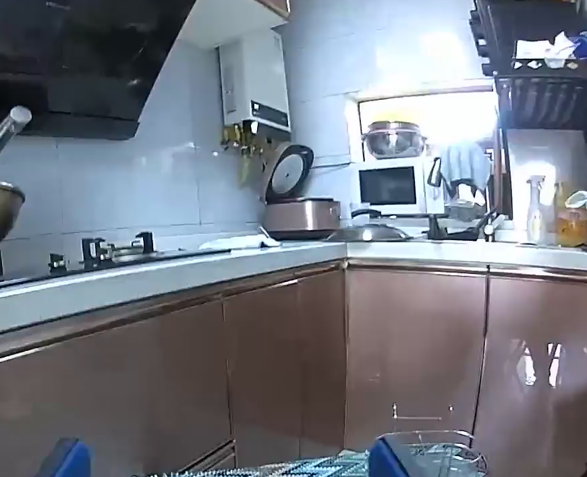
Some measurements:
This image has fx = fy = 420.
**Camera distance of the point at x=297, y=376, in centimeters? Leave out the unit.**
103.7

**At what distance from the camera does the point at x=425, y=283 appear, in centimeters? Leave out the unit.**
118.4

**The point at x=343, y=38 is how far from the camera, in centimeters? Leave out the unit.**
187.9

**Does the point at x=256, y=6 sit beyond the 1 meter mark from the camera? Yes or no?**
yes

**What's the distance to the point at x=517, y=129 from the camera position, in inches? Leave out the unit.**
59.4

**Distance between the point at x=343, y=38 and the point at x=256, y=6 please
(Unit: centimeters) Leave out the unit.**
70.5

